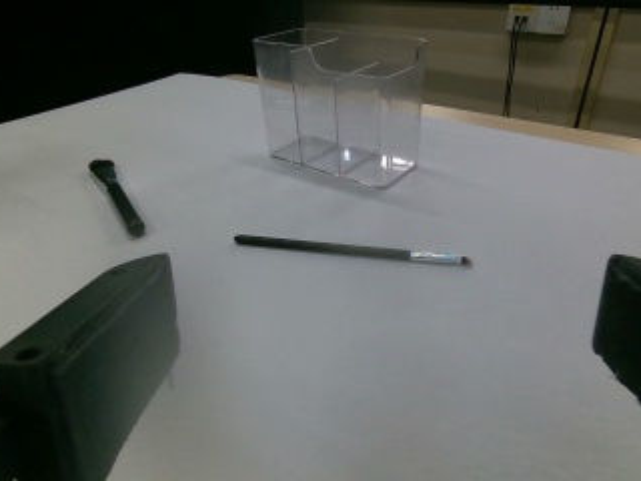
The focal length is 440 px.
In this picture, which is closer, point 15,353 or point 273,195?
point 15,353

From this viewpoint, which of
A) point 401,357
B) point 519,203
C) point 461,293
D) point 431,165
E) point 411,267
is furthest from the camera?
point 431,165

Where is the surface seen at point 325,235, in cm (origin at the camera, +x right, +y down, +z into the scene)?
(0.4, -0.3, 29.0)

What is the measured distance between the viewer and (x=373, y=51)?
13.49 inches

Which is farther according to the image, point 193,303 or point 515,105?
point 515,105

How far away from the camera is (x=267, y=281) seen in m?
0.255

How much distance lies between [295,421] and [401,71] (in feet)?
0.778

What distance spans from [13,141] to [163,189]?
24.2cm

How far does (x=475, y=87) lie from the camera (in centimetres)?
144.0

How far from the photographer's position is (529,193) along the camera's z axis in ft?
1.036

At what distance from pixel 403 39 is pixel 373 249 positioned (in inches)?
6.64

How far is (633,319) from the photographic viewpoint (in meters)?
0.075

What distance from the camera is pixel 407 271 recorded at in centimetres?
25.2

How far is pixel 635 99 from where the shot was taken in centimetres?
119.0

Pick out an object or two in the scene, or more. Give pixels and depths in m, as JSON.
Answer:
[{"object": "thin black liner brush", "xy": [353, 249], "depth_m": 0.269}, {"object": "silver ferrule", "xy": [431, 257], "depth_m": 0.258}]

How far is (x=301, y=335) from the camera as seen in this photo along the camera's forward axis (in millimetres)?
217

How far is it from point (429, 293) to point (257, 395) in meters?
0.105

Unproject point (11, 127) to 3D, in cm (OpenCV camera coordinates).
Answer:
(-36.0, -13.2, 52.5)
